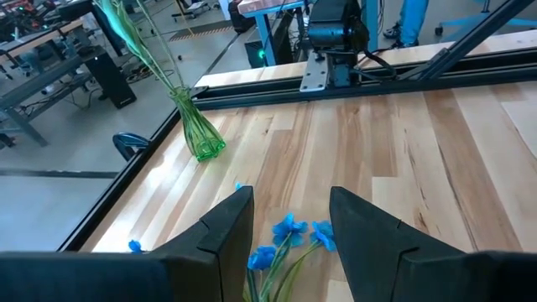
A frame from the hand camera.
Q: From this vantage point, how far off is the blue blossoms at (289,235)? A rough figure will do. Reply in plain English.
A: 12 inches.
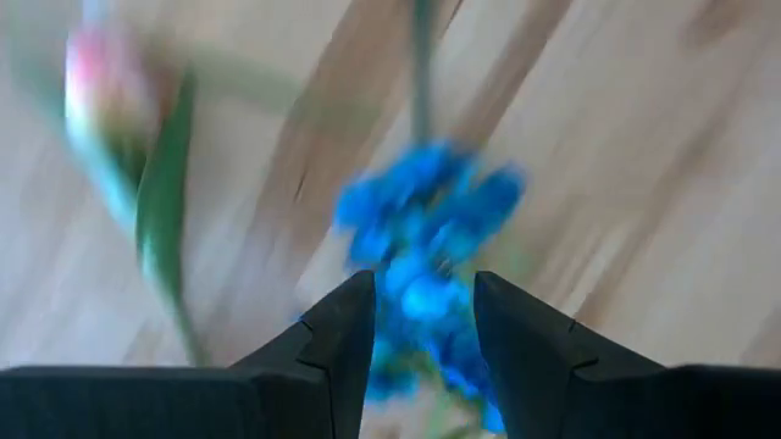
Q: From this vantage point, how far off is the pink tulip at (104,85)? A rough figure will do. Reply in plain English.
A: 7 inches.
